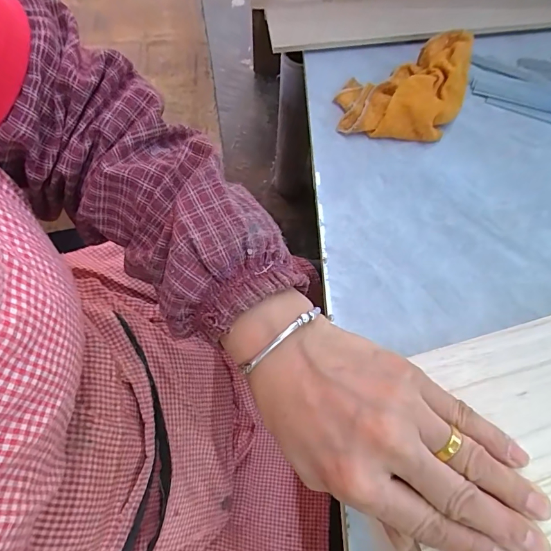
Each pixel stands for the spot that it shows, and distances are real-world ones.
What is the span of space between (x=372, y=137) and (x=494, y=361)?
0.281m

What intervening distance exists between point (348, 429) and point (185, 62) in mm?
829

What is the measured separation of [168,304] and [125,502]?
0.585 ft

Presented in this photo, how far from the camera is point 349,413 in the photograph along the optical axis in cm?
17.1

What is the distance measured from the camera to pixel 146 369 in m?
0.327

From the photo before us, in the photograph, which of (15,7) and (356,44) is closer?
(15,7)

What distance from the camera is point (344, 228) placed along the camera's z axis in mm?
374

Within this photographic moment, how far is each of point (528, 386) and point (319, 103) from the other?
0.348 meters

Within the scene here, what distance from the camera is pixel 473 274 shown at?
0.363m

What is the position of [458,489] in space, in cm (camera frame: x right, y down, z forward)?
(8.0, 9.4, 16.7)

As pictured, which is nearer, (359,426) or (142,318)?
(359,426)

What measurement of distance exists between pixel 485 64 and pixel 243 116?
3.280ft

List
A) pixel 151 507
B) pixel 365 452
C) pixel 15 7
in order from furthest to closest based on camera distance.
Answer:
pixel 151 507 > pixel 15 7 > pixel 365 452

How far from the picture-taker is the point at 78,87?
8.11 inches

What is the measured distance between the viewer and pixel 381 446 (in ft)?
0.529

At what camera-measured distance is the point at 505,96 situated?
17.49 inches

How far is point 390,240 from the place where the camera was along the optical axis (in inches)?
14.77

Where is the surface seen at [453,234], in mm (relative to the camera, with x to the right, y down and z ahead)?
(176, -40, 378)

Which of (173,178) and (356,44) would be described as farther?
(356,44)

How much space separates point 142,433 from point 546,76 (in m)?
0.577

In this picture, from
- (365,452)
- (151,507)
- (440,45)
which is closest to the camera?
(365,452)

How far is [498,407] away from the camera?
0.674ft

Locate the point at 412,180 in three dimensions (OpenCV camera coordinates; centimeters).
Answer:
(14.1, -9.8, 39.3)
